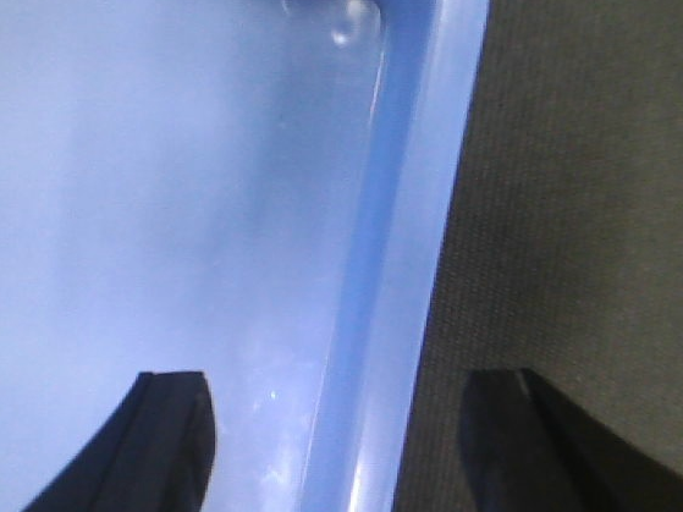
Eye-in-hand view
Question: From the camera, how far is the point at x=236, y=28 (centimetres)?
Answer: around 18.2 cm

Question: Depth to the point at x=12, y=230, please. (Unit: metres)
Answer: around 0.184 m

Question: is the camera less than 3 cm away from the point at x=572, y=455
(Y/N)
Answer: N

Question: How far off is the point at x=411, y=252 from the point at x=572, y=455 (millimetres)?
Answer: around 100 mm

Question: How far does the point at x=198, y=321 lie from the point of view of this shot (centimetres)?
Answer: around 19.6 cm

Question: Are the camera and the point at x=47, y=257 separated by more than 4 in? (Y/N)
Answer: Y

